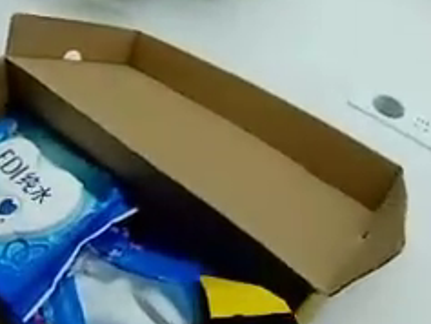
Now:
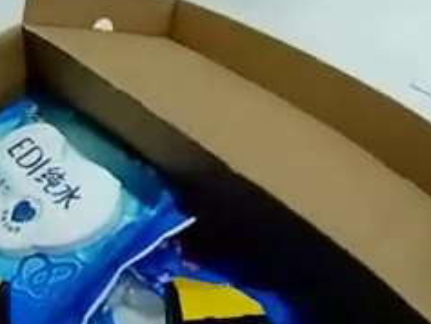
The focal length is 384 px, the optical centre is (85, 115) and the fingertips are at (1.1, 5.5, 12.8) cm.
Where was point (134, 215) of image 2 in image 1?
[92, 208]
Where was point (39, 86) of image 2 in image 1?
[19, 107]
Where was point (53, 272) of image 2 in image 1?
[30, 251]
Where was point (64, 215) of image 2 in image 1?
[39, 209]
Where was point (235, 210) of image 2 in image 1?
[165, 203]
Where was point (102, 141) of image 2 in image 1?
[69, 152]
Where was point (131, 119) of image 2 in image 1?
[92, 136]
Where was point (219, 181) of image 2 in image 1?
[156, 184]
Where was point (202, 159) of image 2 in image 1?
[144, 167]
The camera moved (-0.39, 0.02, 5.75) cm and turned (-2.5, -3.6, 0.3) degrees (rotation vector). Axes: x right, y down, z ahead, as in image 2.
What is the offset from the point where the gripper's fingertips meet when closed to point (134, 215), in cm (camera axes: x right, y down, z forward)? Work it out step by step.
In image 1: (92, 208)
Lens distortion: small
Corrected for the turn = (92, 208) rotated by (2.5, 3.6, -0.3) degrees = (116, 191)
Parallax in y = 191 − 215 = -24 px
Pixels from centre = 191 − 115 = 76 px
Depth = (focal length × move down − pixels from centre × move ahead) / parallax = (384 × 0.02 − 76 × 5.75) / (-24) = (7.68 − 437) / (-24) = -429.32 / (-24) = 17.9 cm
Right of the camera ≈ 2.4 cm
Down from the camera ≈ 4.8 cm
Offset = (right, down, depth) − fingertips = (2.4, 4.8, 17.9) − (1.1, 5.5, 12.8) = (1.3, -0.7, 5.1) cm
If I closed now, would that point be between the fingertips? no
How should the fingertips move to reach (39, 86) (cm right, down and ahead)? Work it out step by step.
In image 1: (19, 107)
Lens distortion: small
Corrected for the turn = (19, 107) rotated by (2.5, 3.6, -0.3) degrees = (43, 91)
Parallax in y = 91 − 86 = 5 px, too small to triangulate
Depth ≈ 28.0 cm
Right of the camera = (x − centre x) × depth / focal length = (39 − 85) × 28.0 / 384 = -3.4 cm
Down from the camera = (y − centre y) × depth / focal length = (86 − 115) × 28.0 / 384 = -2.1 cm
Offset = (right, down, depth) − fingertips = (-3.4, -2.1, 28.0) − (1.1, 5.5, 12.8) = (-4.5, -7.6, 15.2) cm
If I closed now, would that point be between the fingertips? no
